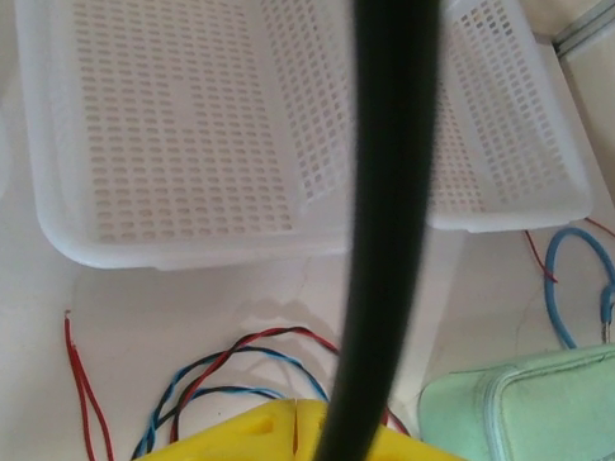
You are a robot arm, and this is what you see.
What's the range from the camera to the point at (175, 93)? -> It's about 44.9 centimetres away.
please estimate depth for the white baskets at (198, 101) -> Depth: 45.8 centimetres.
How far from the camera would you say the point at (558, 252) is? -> That's 65.4 centimetres.
